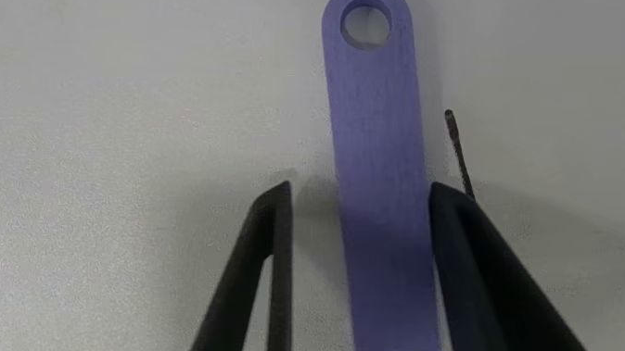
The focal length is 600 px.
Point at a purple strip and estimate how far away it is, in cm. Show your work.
Position in the image: (367, 73)
Edge pixels: (340, 201), (427, 192)
Apparent size = √((427 - 340)² + (201 - 192)²) = 87 px
Real size ≈ 1.8 cm
Distance = focal length × real size / apparent size = 600 × 1.8 / 87 = 12.4 cm
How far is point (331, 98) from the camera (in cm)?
11.9
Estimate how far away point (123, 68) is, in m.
0.129
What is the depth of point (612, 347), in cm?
12.9
